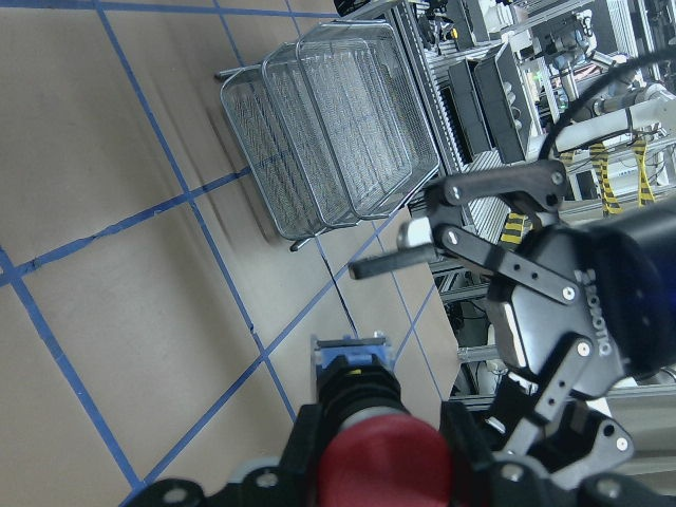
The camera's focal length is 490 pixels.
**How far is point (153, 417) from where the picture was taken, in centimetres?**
The camera is 51.6 centimetres from point (153, 417).

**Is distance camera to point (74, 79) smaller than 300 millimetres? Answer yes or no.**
No

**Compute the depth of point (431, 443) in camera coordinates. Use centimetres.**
The depth is 12.7 centimetres.

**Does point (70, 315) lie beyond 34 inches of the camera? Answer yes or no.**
No

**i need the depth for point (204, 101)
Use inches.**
Approximately 27.1 inches.

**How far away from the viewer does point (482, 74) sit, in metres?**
Around 1.851 metres.

